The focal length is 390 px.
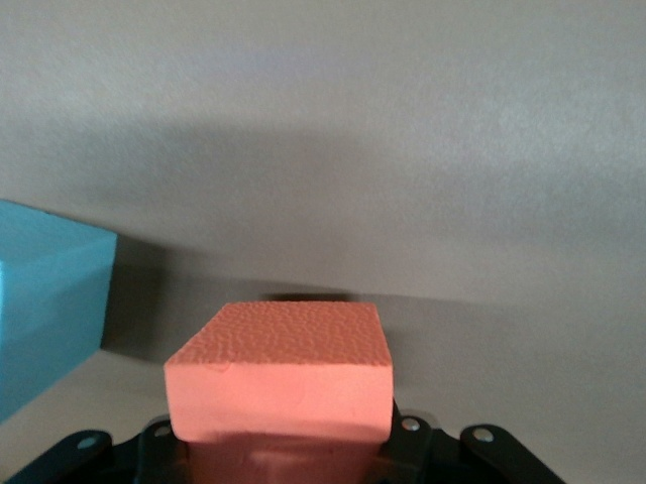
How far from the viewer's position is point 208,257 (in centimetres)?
17.3

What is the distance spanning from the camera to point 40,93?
0.162m

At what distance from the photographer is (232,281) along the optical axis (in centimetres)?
17.5

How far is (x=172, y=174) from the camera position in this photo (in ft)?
0.545

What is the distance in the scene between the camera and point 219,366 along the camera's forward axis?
9.9cm

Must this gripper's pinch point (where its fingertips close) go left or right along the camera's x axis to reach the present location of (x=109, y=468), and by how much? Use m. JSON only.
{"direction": "left", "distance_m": 0.046}

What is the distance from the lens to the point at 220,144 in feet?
0.530

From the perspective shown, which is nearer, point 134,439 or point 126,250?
point 134,439

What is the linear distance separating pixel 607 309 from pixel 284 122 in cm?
15.6

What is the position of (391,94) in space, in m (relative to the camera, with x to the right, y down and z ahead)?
(0.026, -0.058, 0.152)

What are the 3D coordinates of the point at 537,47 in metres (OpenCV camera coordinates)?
(0.079, -0.073, 0.144)

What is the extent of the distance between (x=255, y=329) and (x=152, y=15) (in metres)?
0.128

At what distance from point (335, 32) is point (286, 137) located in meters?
0.044

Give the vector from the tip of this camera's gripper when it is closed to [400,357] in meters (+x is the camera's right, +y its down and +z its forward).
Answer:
(0.045, -0.008, 0.013)

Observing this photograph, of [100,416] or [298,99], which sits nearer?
[298,99]

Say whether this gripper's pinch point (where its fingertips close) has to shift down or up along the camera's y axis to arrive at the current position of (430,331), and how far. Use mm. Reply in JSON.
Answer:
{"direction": "up", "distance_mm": 21}

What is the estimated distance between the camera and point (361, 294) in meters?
0.171

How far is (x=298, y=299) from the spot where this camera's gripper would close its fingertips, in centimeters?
3.6

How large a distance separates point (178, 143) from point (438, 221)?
11.3 centimetres

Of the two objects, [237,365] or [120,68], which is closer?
[237,365]

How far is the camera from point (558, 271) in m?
0.162

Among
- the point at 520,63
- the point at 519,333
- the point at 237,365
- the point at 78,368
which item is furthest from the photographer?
the point at 78,368

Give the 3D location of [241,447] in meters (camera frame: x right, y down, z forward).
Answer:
(-0.022, 0.055, 0.104)

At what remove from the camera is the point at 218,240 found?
17.1 centimetres

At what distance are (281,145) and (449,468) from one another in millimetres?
126

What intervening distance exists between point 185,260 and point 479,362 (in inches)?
5.50

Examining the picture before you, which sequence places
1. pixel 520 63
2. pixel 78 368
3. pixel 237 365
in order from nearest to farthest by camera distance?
pixel 237 365 → pixel 520 63 → pixel 78 368
